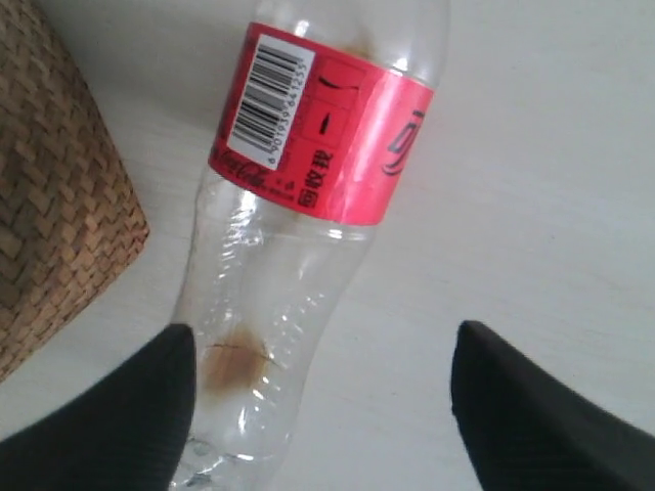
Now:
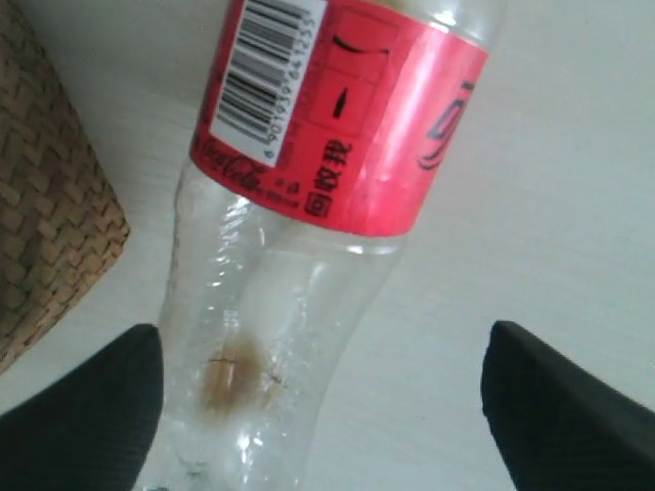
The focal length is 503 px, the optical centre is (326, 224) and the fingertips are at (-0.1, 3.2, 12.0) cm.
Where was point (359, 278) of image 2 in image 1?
[338, 260]
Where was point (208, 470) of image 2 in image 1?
[209, 441]
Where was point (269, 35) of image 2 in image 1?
[273, 75]
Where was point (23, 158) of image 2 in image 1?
[76, 165]
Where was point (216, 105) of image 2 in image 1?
[232, 125]
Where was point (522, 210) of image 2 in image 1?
[468, 213]
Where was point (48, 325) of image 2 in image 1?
[81, 307]
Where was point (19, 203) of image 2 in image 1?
[74, 200]
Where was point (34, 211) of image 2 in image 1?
[83, 207]
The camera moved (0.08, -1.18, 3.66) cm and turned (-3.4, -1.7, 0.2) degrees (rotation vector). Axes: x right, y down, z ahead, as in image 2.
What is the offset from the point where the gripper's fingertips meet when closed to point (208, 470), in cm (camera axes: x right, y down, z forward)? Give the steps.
Match in image 1: (209, 441)
Lens distortion: small
Without the rotation = (209, 441) rotated by (3.4, 1.7, -0.2) degrees = (228, 406)
Shift in y = 406 - 470 = -64 px
Pixels from centre = 406 - 224 = 182 px
Depth = (focal length · move down - pixels from centre · move ahead) / shift = (503 · (-1.18) - 182 · 3.66) / (-64) = (-593.54 - 666.12) / (-64) = -1259.66 / (-64) = 19.7 cm
Right of the camera = (x - centre x) · depth / focal length = (208 - 326) · 19.7 / 503 = -4.6 cm
Down from the camera = (y - centre y) · depth / focal length = (470 - 224) · 19.7 / 503 = 9.6 cm
Offset = (right, down, depth) - fingertips = (-4.6, 9.6, 19.7) - (-0.1, 3.2, 12.0) = (-4.5, 6.4, 7.7) cm
If I closed now, would that point be between the fingertips? no
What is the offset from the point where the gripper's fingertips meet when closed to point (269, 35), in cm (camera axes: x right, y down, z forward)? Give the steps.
Match in image 1: (273, 75)
Lens distortion: small
Without the rotation = (273, 75) rotated by (3.4, 1.7, -0.2) degrees = (287, 43)
Shift in x = 287 - 269 = 18 px
Pixels from centre = 287 - 326 = -39 px
Depth = (focal length · move right - pixels from centre · move ahead) / shift = (503 · 0.08 - (-39) · 3.66) / 18 = (40.24 - (-142.74)) / 18 = 182.98 / 18 = 10.2 cm
Right of the camera = (x - centre x) · depth / focal length = (269 - 326) · 10.2 / 503 = -1.2 cm
Down from the camera = (y - centre y) · depth / focal length = (35 - 224) · 10.2 / 503 = -3.8 cm
Offset = (right, down, depth) - fingertips = (-1.2, -3.8, 10.2) - (-0.1, 3.2, 12.0) = (-1.1, -7.0, -1.8) cm
If I closed now, would that point be between the fingertips? no
